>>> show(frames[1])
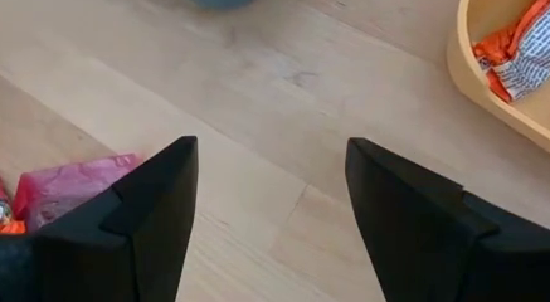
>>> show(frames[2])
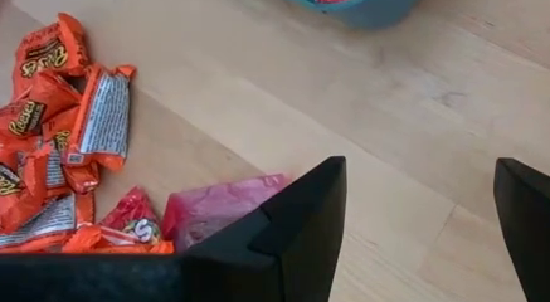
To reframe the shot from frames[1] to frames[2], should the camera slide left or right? Left.
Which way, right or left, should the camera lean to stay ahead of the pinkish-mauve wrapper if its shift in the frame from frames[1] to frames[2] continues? Right.
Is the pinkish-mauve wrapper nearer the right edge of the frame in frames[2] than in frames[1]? Yes.
